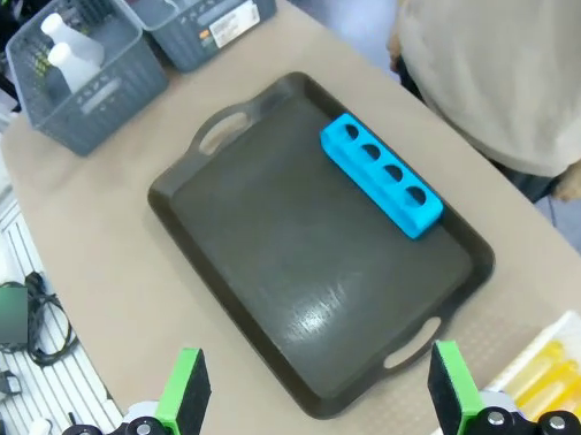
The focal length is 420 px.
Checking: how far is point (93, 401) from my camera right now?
64.8 centimeters.
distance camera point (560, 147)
48.3 centimeters.
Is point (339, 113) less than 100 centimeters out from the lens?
Yes.
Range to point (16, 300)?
71.0 centimeters.
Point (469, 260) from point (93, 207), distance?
55.1 centimeters.
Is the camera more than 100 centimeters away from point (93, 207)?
No.
